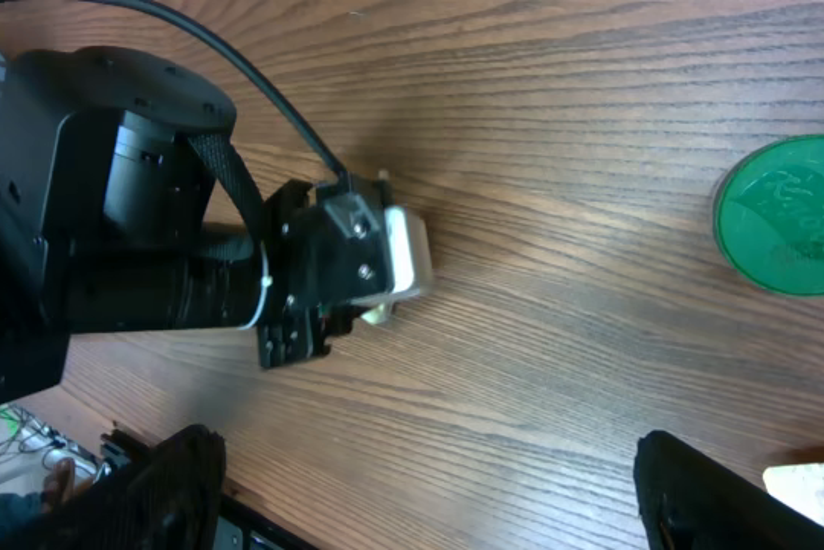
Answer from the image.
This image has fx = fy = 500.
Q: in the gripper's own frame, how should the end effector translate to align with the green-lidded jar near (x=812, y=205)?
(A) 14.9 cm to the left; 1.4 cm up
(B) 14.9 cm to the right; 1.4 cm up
B
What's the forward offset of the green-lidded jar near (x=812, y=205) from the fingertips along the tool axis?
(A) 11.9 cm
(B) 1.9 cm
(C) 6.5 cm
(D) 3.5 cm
A
